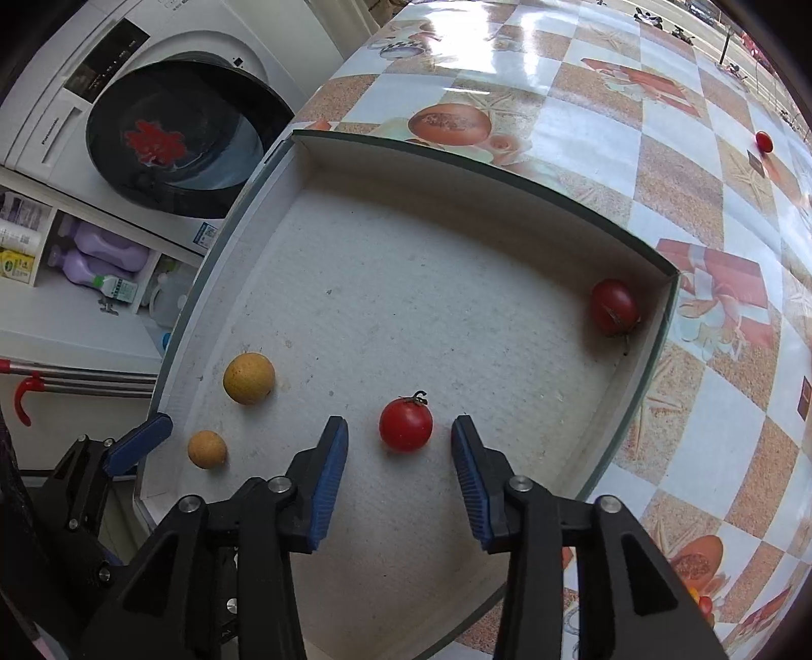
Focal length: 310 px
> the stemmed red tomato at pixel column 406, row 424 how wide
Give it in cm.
2.2 cm.
